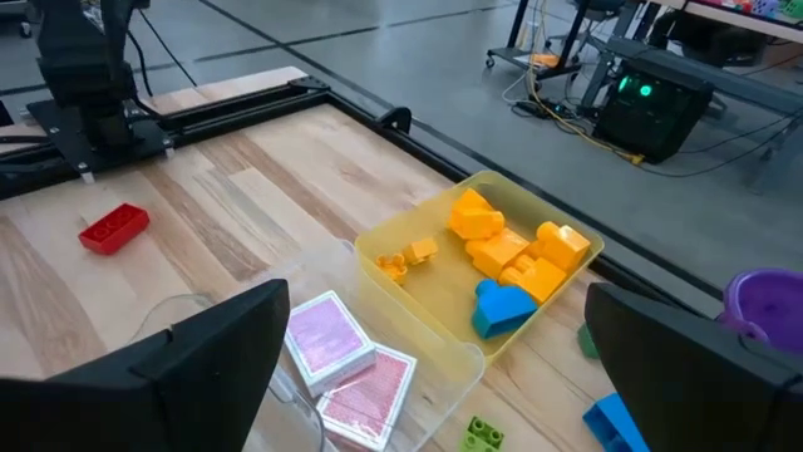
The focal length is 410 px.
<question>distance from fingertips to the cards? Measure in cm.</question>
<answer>29.3 centimeters</answer>
